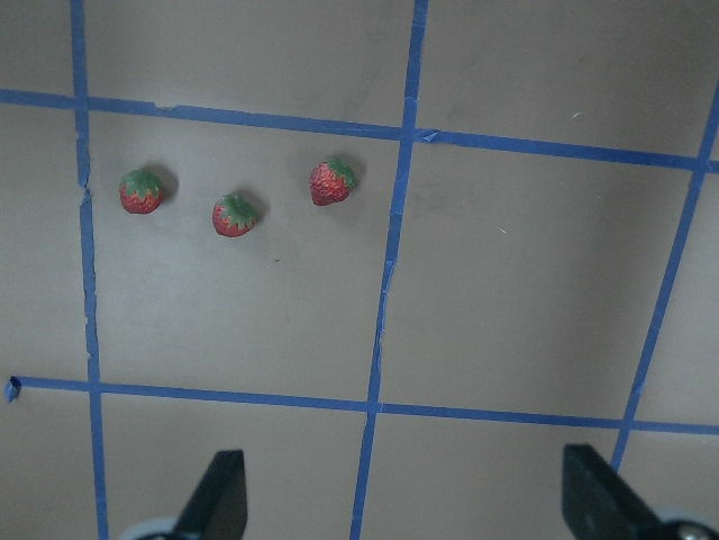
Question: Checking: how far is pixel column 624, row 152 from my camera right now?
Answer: 0.403m

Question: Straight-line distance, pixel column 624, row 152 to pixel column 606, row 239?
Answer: 0.069m

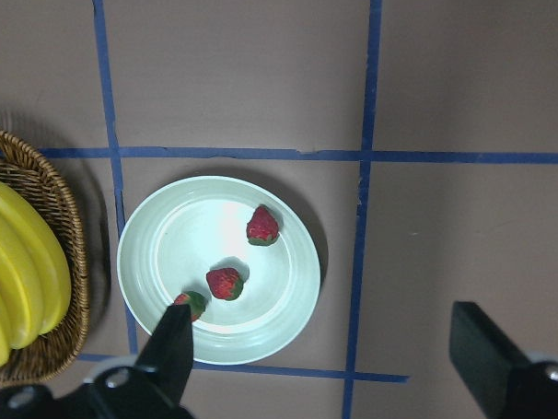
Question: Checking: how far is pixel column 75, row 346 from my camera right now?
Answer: 0.438m

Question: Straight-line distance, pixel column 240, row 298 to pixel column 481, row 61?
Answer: 0.307m

